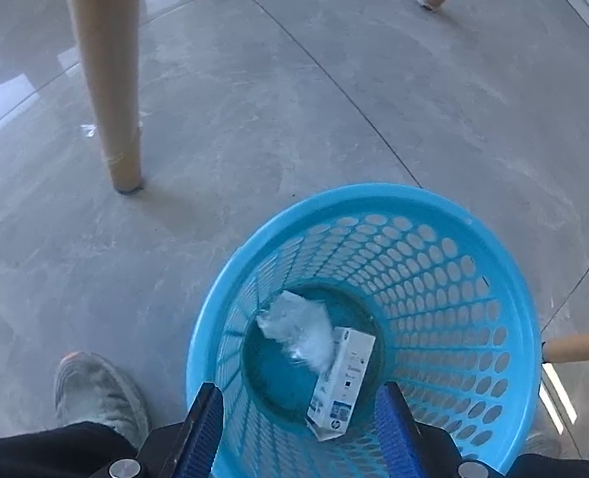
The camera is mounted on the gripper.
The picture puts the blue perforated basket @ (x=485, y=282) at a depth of 12 inches.
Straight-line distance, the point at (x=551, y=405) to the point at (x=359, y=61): 26 inches.
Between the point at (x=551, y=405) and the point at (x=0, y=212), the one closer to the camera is the point at (x=0, y=212).
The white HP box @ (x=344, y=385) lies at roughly 17 inches from the camera.
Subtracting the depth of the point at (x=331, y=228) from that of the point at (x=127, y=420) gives 3 inches.
